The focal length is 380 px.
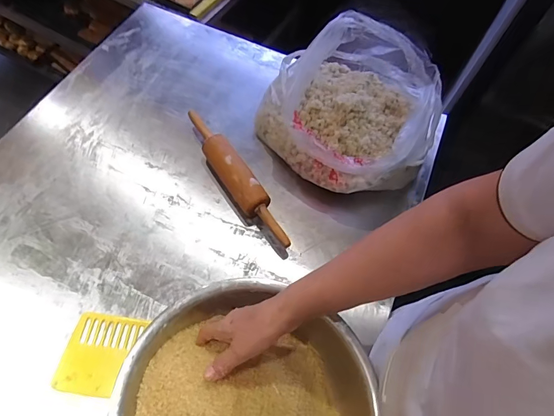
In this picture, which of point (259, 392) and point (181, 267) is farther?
point (181, 267)

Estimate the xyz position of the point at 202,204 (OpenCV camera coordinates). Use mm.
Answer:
(-141, -7, 715)

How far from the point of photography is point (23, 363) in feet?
1.829

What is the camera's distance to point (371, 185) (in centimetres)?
70.6

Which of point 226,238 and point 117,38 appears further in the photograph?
point 117,38

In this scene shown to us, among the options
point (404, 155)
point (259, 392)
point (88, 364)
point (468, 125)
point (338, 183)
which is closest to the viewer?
point (259, 392)

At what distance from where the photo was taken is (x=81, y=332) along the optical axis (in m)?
0.578

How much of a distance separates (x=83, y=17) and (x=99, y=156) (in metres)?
1.119

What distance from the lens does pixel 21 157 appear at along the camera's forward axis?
0.725 meters

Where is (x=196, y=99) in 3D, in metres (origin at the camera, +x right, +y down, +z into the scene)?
(-0.181, -0.244, 0.845)

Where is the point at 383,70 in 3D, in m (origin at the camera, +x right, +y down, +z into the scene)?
(0.221, -0.284, 0.787)

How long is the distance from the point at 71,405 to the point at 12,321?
0.562 feet

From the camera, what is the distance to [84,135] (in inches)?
30.20

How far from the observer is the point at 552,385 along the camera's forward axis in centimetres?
20.4

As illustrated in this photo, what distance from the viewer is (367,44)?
78.6 centimetres

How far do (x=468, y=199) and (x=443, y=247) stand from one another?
55 mm

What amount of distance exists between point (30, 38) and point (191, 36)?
4.420 ft

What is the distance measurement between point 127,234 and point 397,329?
1.543ft

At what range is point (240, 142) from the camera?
79.7 cm

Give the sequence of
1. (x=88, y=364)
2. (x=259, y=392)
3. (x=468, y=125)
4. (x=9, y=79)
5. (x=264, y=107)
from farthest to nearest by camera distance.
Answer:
1. (x=9, y=79)
2. (x=468, y=125)
3. (x=264, y=107)
4. (x=88, y=364)
5. (x=259, y=392)

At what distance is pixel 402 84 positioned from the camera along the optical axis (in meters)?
0.752

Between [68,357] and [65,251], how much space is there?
0.177 metres

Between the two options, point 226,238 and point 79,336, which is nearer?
point 79,336
